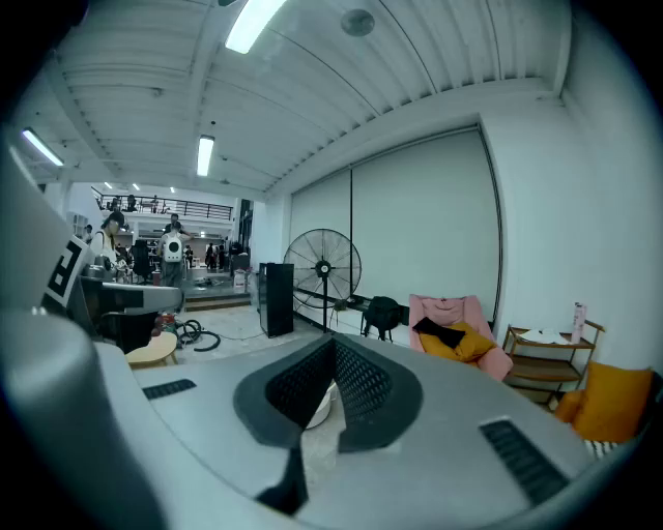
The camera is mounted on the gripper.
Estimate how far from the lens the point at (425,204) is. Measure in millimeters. 1550 mm
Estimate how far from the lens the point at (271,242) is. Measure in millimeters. 3889 mm
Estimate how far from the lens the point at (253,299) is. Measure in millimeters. 3509 mm
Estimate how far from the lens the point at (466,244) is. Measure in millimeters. 1251 mm
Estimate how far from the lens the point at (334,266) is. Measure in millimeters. 1591 mm
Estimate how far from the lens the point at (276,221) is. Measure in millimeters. 3768 mm
